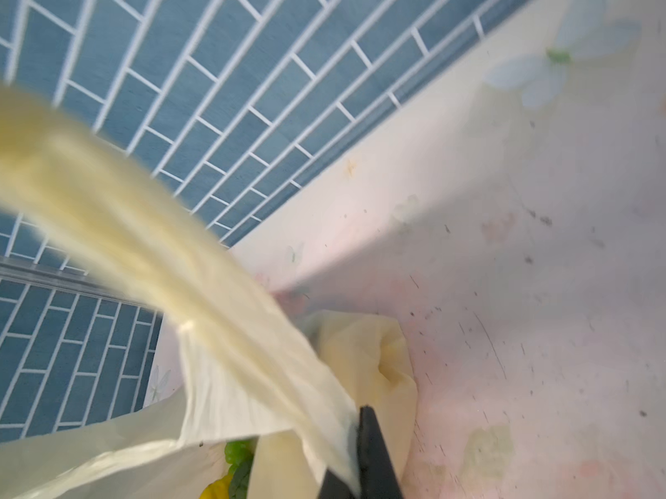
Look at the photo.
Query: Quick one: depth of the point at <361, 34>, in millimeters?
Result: Approx. 349 millimeters.
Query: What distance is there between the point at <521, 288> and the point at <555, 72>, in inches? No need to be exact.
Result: Approx. 8 inches.
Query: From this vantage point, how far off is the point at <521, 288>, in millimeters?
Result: Approx. 210 millimeters.
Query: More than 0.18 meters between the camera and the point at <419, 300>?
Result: Yes.
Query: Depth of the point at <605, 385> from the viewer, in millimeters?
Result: Approx. 159 millimeters.
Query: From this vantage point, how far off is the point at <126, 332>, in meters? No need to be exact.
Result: Approx. 0.76 meters.
